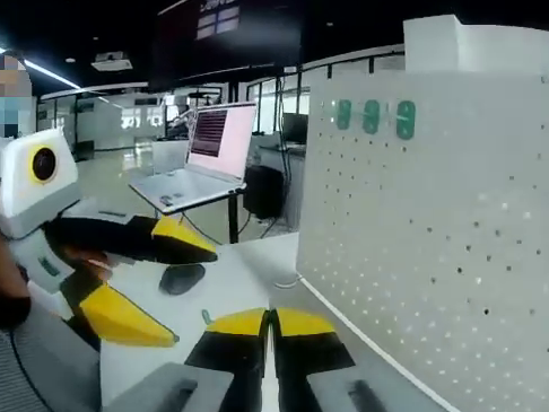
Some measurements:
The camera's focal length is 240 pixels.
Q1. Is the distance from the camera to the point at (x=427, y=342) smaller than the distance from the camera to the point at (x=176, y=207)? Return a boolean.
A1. true

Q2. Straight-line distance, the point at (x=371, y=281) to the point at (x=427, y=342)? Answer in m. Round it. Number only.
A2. 0.12

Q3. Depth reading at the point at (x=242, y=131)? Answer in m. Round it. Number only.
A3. 0.67

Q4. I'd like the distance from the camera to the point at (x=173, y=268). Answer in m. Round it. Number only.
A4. 0.42

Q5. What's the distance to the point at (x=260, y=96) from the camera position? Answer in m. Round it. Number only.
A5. 5.20

